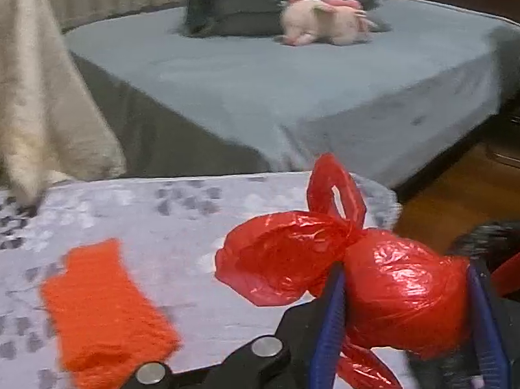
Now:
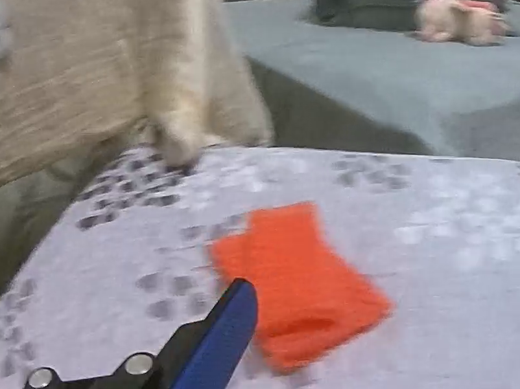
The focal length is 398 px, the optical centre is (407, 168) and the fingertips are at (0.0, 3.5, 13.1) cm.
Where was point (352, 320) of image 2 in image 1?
[144, 354]
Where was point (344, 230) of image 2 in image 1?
[154, 262]
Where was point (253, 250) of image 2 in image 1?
[68, 289]
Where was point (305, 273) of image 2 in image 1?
[104, 310]
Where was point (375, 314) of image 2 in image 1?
[165, 347]
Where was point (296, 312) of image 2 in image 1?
[89, 348]
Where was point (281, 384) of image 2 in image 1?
out of view
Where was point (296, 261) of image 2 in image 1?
[99, 299]
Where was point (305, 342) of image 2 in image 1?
[103, 375]
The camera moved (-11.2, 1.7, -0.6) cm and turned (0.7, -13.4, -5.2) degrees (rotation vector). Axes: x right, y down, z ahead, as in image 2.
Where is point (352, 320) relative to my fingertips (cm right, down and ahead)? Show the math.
Match in image 1: (144, 354)
Lens distortion: too large to triangulate
Depth ~ 26.9 cm
Right of the camera ~ -3.9 cm
Down from the camera ~ 11.0 cm
Offset = (right, down, depth) - fingertips = (-3.9, 11.0, 26.9) - (0.0, 3.5, 13.1) = (-3.9, 7.5, 13.8) cm
Is that point where the fingertips would close? no
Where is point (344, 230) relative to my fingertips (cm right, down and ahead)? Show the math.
Match in image 1: (154, 262)
Lens distortion: too large to triangulate
Depth ~ 38.0 cm
Right of the camera ~ -6.1 cm
Down from the camera ~ 6.1 cm
Offset = (right, down, depth) - fingertips = (-6.1, 6.1, 38.0) - (0.0, 3.5, 13.1) = (-6.1, 2.6, 24.9) cm
Is that point where the fingertips would close? no
